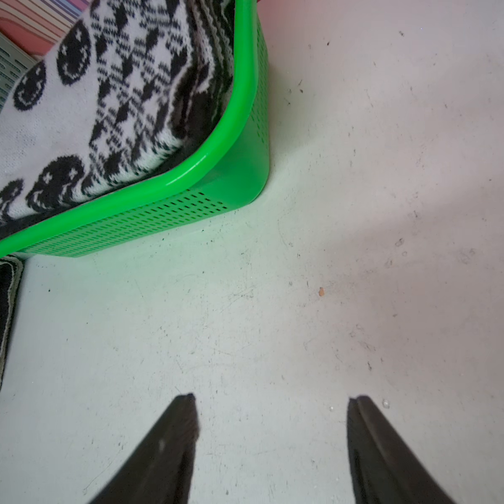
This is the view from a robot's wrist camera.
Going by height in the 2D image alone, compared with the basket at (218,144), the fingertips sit lower.
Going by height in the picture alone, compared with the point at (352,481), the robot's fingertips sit higher.
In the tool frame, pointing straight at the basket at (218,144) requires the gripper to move up.
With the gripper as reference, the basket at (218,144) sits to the left.
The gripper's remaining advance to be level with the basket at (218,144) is 11.4 centimeters.
